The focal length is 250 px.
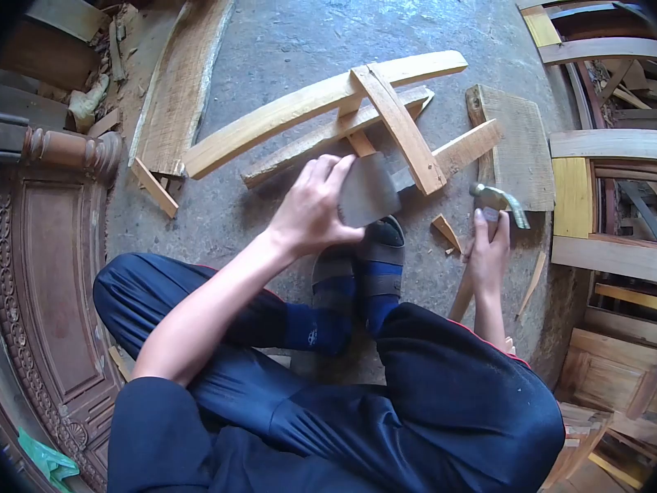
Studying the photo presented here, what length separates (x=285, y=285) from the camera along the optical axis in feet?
1.851

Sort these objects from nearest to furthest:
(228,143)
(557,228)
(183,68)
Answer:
1. (228,143)
2. (183,68)
3. (557,228)

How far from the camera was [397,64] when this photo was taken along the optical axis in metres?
0.312

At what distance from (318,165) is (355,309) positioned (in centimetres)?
31.5

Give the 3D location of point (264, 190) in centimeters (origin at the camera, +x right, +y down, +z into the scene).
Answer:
(-14.0, -12.3, 53.4)

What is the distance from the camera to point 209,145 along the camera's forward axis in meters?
0.294

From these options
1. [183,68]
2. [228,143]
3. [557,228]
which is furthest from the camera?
[557,228]

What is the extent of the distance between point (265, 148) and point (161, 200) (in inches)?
11.33

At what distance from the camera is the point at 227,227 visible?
1.784 ft

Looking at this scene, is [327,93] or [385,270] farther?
[385,270]

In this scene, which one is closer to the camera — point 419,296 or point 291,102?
point 291,102

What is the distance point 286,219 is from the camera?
1.031 feet

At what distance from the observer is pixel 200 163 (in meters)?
0.295

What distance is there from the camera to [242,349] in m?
0.377

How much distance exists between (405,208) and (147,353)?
1.839ft

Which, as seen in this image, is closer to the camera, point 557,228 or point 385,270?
point 385,270

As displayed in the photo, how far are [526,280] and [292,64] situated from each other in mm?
913

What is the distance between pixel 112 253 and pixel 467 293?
872 millimetres

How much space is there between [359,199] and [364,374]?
1.458 feet

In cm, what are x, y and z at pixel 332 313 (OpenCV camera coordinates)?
(0.7, 13.0, 48.2)

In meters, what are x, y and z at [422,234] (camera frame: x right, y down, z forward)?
(0.221, -0.029, 0.570)

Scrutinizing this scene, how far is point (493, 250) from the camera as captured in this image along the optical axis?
31.9 centimetres

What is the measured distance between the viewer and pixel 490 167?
0.520 m
